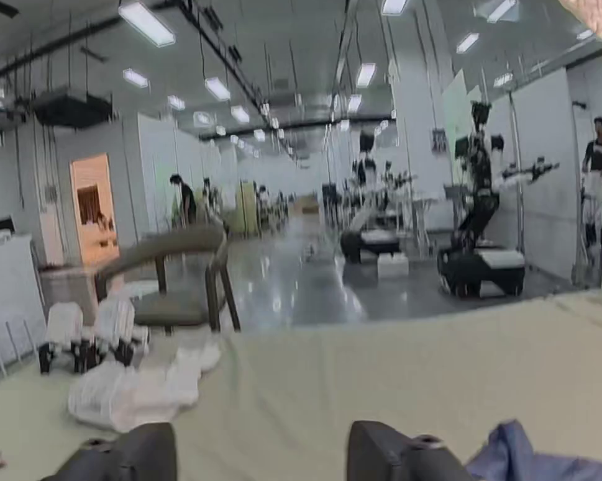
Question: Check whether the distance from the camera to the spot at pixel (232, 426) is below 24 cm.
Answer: no

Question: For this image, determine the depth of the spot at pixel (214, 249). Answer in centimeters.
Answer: 170.6 cm

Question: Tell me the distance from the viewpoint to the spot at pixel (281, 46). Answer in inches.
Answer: 282.8 in

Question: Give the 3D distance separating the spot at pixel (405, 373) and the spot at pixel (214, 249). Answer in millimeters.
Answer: 1221 mm

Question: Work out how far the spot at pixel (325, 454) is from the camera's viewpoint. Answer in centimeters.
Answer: 47.7 cm

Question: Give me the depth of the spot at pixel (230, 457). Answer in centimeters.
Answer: 47.3 cm

